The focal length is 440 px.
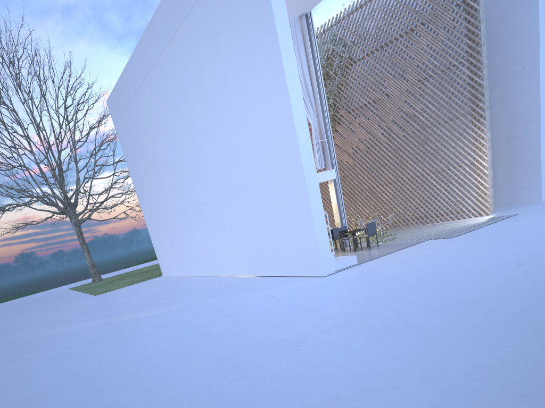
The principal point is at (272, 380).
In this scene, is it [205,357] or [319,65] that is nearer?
[205,357]

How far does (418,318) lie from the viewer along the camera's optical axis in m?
3.34

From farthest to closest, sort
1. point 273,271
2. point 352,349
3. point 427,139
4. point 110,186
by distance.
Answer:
point 110,186
point 427,139
point 273,271
point 352,349

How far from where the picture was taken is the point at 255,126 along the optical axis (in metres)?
6.01

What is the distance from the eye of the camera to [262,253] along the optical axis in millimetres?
7165

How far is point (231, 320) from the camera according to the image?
15.9 ft

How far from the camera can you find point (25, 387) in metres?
4.27

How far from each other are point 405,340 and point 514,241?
128 inches

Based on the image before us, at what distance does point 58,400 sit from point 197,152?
19.5ft

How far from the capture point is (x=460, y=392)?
2.12m

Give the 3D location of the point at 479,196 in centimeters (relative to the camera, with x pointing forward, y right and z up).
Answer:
(787, 371, 330)

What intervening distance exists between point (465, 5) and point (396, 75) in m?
1.44

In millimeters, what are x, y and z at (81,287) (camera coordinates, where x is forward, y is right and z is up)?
(16167, -7064, 3406)

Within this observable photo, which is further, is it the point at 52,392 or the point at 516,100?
the point at 516,100

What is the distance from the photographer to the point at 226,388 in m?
2.92

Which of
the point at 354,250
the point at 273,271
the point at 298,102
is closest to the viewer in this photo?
the point at 298,102

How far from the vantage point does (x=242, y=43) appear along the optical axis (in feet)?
18.2

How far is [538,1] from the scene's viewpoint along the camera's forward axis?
685 cm

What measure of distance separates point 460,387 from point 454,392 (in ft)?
0.20

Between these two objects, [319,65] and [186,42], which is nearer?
[186,42]

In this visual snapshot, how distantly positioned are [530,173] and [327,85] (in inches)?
176

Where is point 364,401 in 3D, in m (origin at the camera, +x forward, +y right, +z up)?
(2.27, 0.48, -0.11)

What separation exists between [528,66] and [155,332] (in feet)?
25.0
